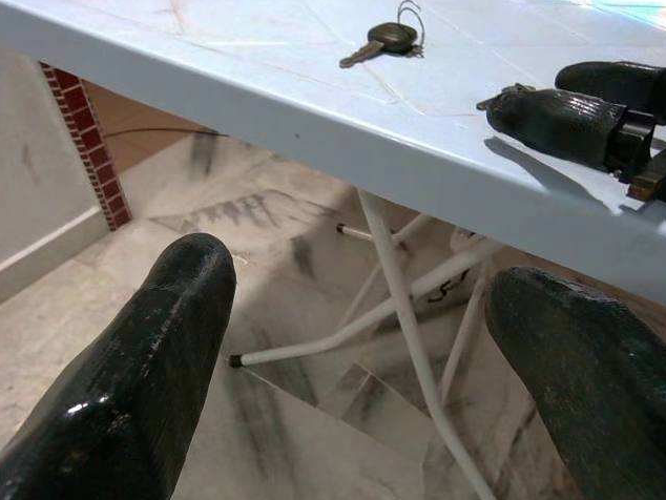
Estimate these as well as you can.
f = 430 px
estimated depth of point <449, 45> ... 314mm.
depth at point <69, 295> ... 1009mm.
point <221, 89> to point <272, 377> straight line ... 748mm.
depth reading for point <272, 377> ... 911mm.
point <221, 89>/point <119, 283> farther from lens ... Point <119, 283>.
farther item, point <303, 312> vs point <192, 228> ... Point <192, 228>.
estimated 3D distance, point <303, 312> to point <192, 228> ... 420mm.
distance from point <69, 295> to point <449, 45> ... 1027mm.
